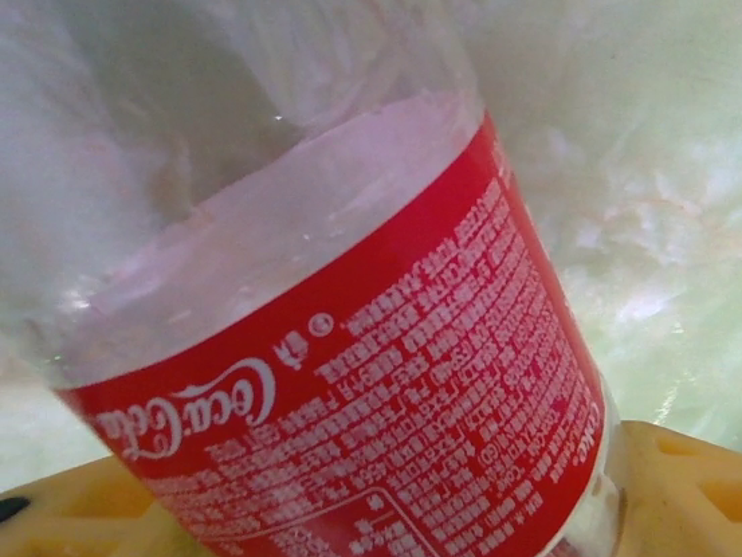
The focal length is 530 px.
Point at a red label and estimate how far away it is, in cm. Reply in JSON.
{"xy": [400, 416], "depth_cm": 5.3}
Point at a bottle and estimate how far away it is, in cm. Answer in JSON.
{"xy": [278, 275], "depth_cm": 5.0}
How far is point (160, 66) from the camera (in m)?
0.090
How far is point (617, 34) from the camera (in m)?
0.110
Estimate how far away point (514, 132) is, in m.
0.112
